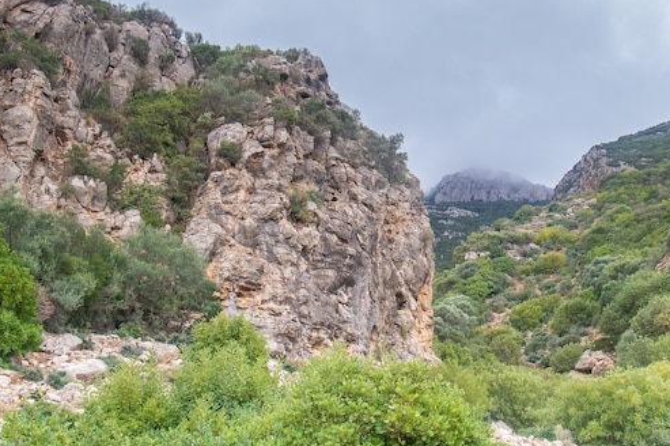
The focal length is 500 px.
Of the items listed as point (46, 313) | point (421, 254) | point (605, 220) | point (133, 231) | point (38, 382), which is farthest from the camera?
point (605, 220)

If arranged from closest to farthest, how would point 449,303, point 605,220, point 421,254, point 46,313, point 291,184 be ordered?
point 46,313, point 291,184, point 421,254, point 449,303, point 605,220

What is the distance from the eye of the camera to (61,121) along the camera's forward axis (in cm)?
2160

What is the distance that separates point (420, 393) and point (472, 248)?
235 ft

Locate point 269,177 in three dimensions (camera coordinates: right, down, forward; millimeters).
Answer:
(-3089, -2189, 23898)

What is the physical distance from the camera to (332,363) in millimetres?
5622

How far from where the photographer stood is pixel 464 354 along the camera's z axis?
104 feet

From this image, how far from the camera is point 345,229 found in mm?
25215

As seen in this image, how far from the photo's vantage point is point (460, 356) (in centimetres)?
3118

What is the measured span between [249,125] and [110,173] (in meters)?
7.45

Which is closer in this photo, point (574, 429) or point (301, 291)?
point (574, 429)

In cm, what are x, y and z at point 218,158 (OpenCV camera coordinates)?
(-559, -312, 2419)

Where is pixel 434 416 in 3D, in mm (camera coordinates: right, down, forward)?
(962, 1866, 4776)

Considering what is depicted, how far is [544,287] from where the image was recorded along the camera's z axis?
184ft

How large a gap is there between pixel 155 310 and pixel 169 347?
350 centimetres

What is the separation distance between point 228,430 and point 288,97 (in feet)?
91.0

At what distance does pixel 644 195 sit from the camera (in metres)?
64.7

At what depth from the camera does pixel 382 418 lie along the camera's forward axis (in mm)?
4898

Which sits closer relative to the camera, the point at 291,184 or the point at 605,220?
the point at 291,184

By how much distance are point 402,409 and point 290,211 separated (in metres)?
19.2

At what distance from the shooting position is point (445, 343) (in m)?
34.2

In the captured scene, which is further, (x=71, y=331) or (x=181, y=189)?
(x=181, y=189)

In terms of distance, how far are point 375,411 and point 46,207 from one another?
58.3 feet
